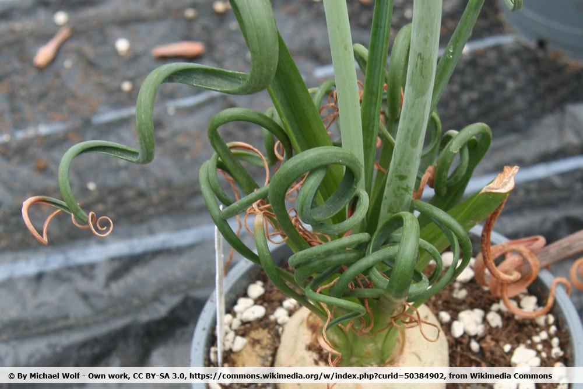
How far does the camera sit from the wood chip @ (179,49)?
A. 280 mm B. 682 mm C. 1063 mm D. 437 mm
D
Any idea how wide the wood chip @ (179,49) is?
7 mm
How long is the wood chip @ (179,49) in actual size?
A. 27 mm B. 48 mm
A
